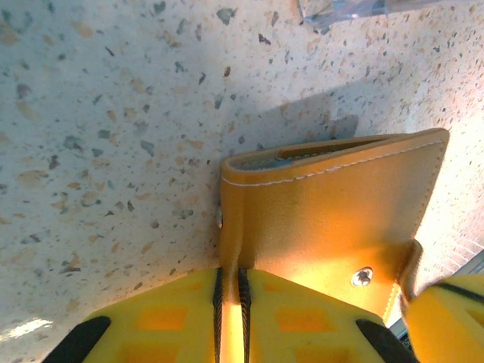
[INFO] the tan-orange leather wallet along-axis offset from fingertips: 5 millimeters
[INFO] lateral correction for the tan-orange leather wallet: Right
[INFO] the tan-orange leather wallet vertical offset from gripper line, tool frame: Up by 23 millimeters
